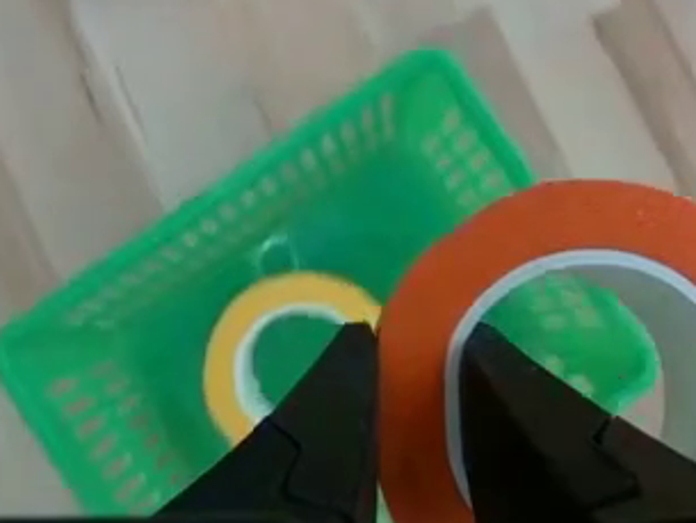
**Report the depth value at point (382, 126). Give it in cm. Just the number.**
23.8

**I'd like to know which is nearer the camera: point (165, 199) or point (494, 501).**
point (494, 501)

**Would point (215, 446) be more than 10 cm from the camera in this shot? (Y/N)**
Y

